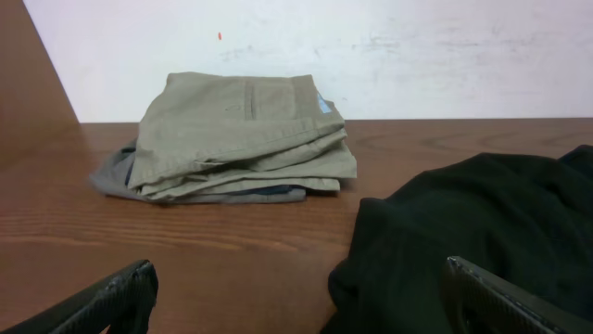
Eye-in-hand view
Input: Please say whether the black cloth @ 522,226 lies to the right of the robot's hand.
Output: Yes.
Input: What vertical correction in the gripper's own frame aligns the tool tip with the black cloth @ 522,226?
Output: Down 99 millimeters.
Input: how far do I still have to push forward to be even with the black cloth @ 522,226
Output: 154 millimeters.
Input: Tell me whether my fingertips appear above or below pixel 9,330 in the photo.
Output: Above.
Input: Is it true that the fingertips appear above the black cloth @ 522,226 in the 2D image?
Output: No.
